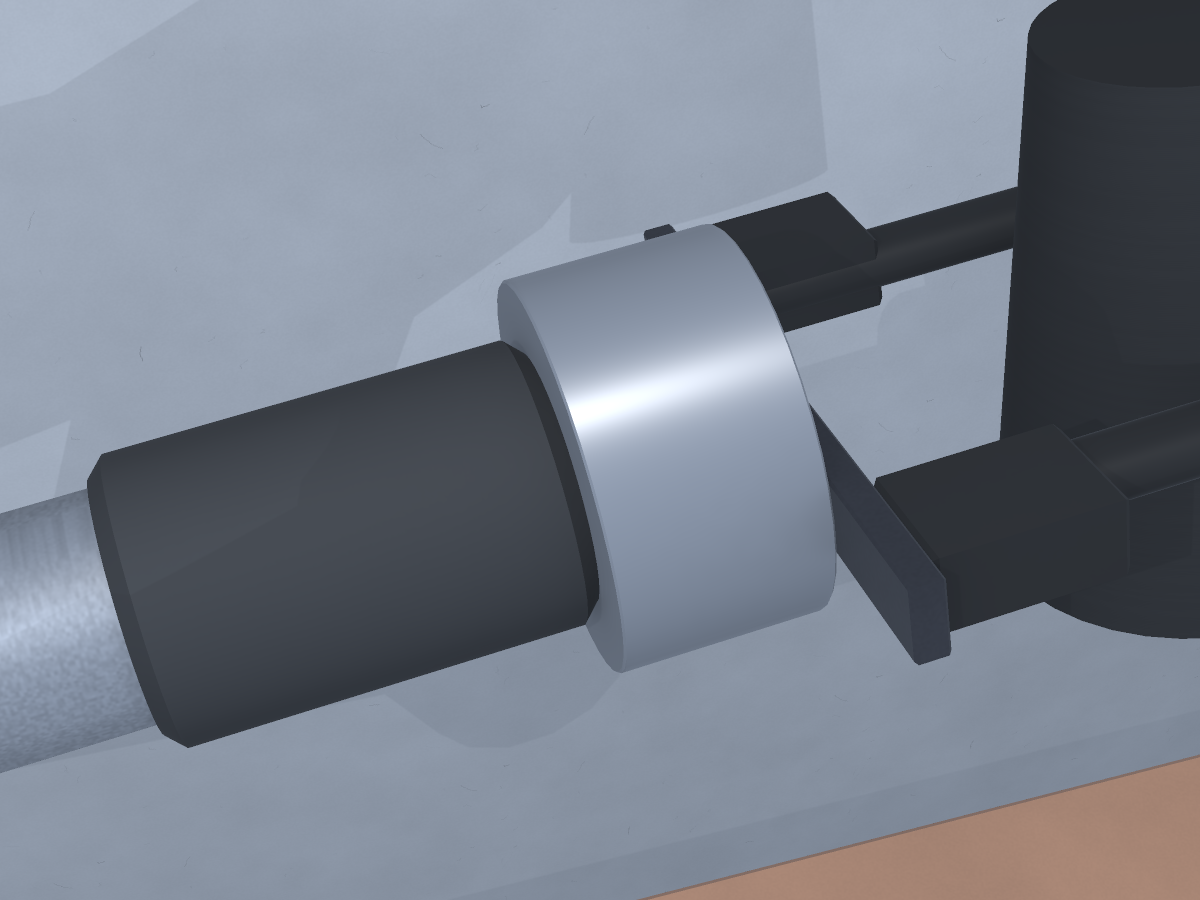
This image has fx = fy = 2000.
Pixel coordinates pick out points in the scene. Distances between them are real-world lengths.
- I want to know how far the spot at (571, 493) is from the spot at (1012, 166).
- 34.6cm
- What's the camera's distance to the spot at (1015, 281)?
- 35.5cm
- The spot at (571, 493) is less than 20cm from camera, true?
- No
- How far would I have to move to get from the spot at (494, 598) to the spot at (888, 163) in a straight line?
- 32.5cm
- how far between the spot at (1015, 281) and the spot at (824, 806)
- 53.4cm
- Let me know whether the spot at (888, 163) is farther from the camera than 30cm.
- Yes
